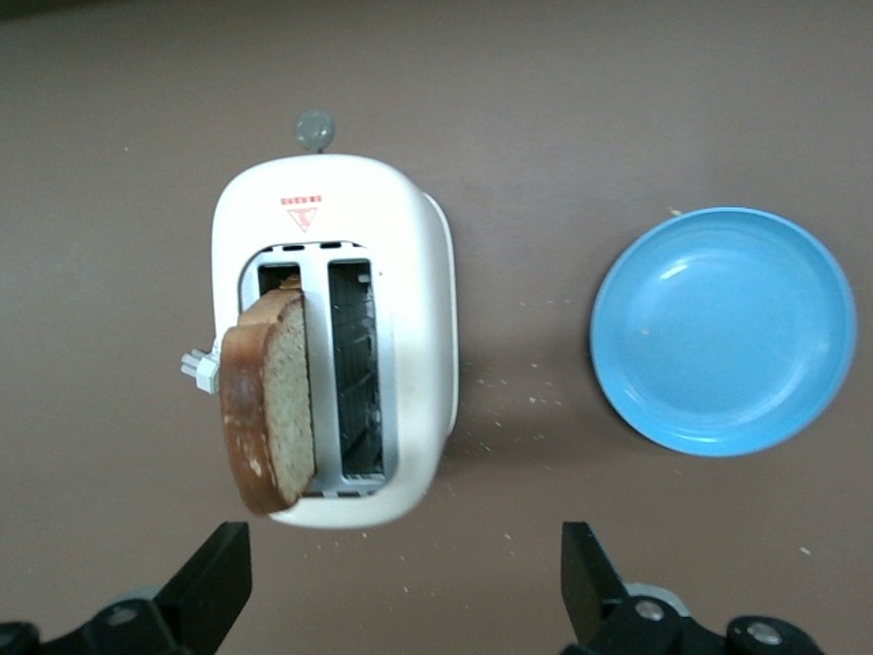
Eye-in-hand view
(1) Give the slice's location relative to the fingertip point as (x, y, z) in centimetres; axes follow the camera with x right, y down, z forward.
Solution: (-6.9, -4.5, 7.3)
